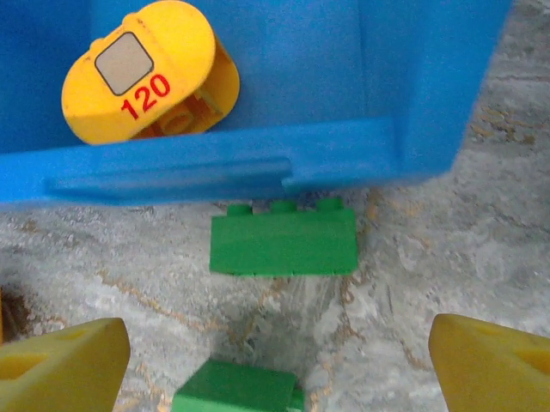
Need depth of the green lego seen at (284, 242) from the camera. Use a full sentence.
The picture puts the green lego seen at (284, 242) at a depth of 107 millimetres.
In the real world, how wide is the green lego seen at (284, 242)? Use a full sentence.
To grasp the green lego seen at (284, 242), the gripper must open about 24 millimetres.
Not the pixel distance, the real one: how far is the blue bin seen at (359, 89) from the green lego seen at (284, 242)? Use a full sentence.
The green lego seen at (284, 242) lies at a distance from the blue bin seen at (359, 89) of about 73 millimetres.
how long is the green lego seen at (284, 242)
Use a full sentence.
At full length, the green lego seen at (284, 242) measures close to 47 millimetres.
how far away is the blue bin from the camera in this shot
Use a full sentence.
In this image, the depth of the blue bin is roughly 136 millimetres.
